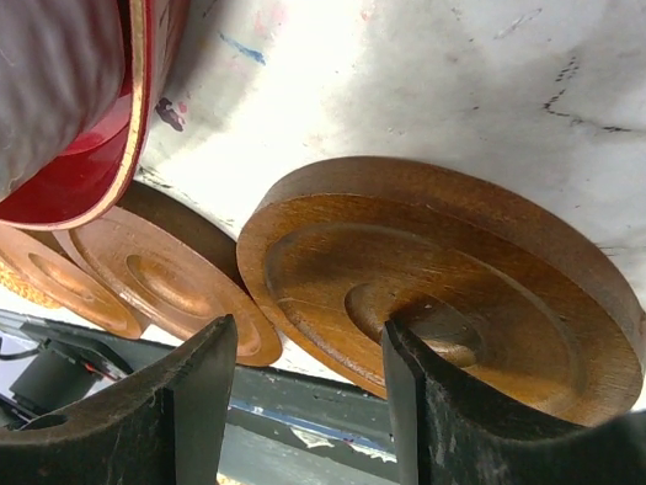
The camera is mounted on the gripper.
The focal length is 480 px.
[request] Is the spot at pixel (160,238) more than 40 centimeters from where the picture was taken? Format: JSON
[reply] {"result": false}
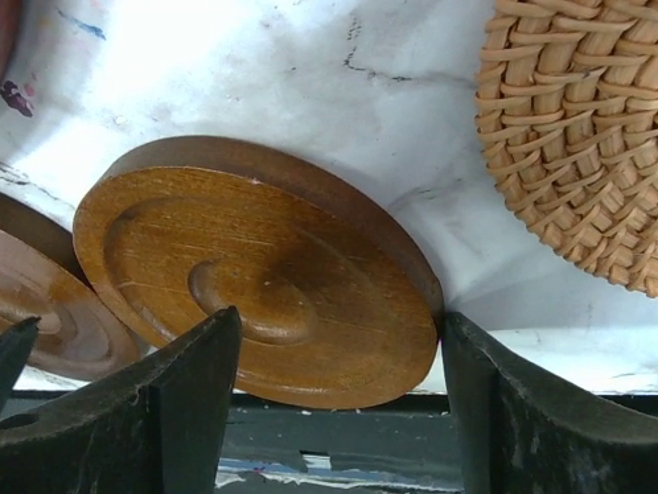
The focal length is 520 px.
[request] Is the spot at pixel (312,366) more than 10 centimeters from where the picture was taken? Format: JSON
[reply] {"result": true}
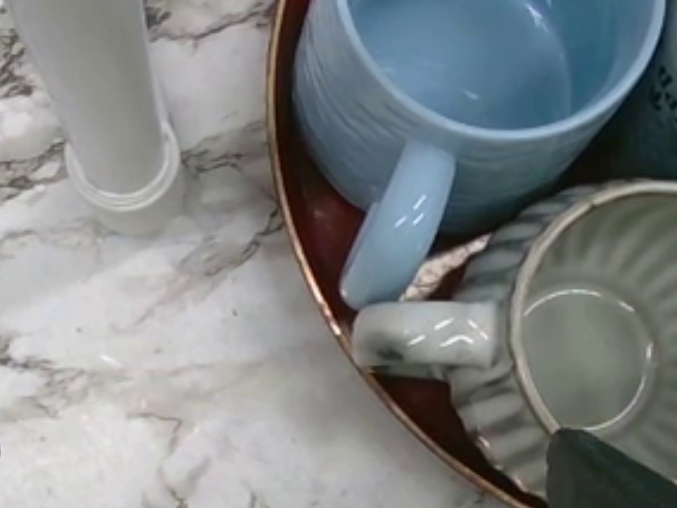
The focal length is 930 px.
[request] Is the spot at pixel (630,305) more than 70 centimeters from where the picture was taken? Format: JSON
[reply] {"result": false}
